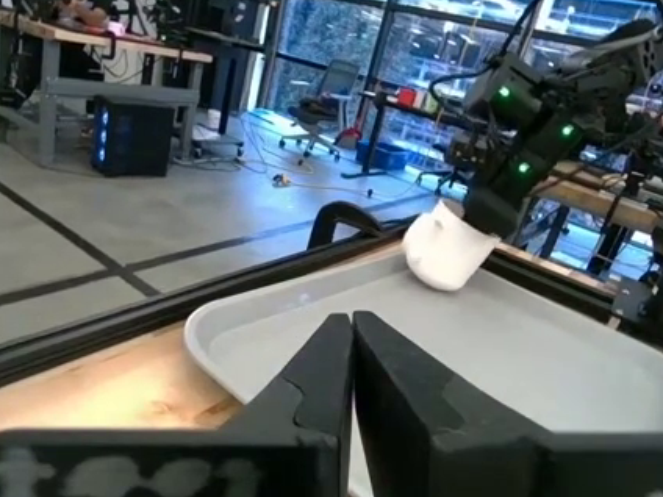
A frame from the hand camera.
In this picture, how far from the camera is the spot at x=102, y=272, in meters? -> roughly 2.323 meters
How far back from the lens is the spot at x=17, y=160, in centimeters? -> roughly 343.6 centimeters
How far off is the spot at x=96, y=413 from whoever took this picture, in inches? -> roughly 12.4 inches
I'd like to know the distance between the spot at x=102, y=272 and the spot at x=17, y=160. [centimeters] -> roughly 174.5 centimeters
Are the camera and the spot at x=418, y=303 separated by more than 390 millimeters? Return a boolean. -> true
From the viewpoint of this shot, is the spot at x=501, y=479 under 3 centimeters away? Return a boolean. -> false
